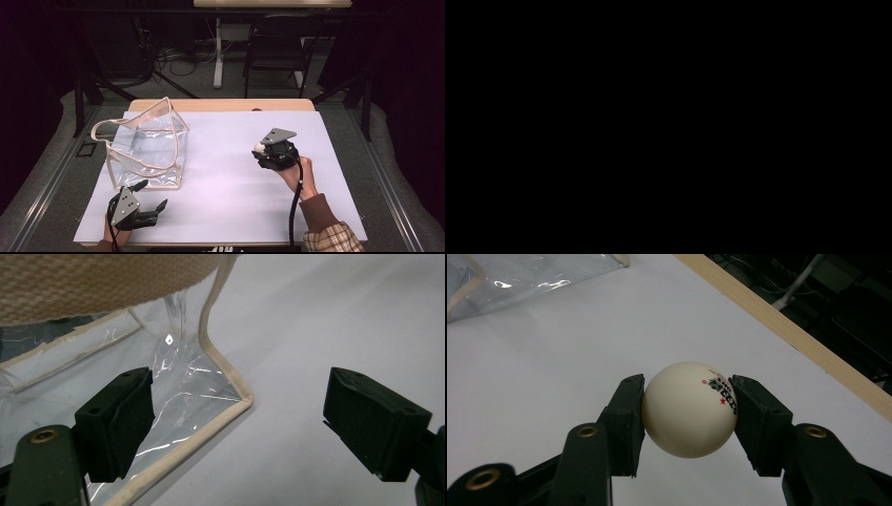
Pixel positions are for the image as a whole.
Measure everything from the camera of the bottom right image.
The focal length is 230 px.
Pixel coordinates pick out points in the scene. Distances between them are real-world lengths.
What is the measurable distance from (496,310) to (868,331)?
3.707 feet

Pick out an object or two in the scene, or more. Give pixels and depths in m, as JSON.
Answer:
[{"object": "cream ball", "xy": [688, 411], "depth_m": 0.080}]

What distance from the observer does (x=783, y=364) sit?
317mm

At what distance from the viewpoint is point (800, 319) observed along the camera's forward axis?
1469 mm

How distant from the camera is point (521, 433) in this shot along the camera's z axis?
0.199 metres

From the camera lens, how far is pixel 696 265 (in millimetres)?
438

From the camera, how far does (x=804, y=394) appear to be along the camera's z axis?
0.297 m

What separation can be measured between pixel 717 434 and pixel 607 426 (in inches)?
1.51

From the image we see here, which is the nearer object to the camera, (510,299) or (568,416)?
(568,416)

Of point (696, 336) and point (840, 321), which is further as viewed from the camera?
point (840, 321)

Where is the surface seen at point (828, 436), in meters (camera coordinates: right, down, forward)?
(0.046, 0.016, 0.066)

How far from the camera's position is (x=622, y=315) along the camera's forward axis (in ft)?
0.981

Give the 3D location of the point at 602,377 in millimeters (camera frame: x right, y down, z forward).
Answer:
(-71, -2, 245)

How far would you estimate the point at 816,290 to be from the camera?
1522 mm

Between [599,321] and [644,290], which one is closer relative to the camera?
[599,321]

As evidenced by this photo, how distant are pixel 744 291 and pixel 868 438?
0.994 feet

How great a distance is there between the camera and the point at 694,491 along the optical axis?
20.7 cm
